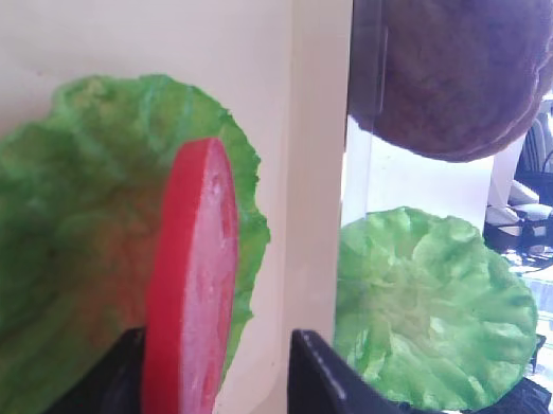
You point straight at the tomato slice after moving 0.7cm left and 1.7cm up.
